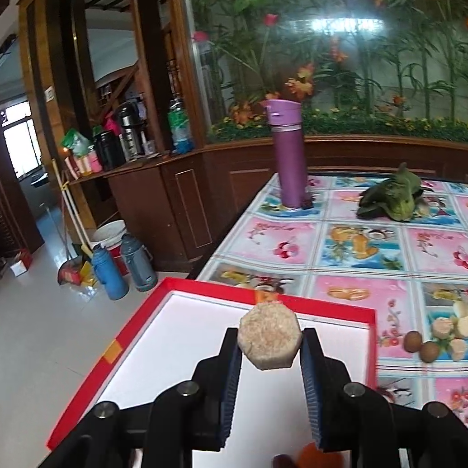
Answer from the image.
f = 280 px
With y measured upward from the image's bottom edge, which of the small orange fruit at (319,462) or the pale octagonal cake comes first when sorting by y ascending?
The small orange fruit
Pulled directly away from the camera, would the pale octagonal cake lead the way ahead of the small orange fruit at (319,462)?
No
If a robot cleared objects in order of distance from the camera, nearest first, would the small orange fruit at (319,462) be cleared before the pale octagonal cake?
No
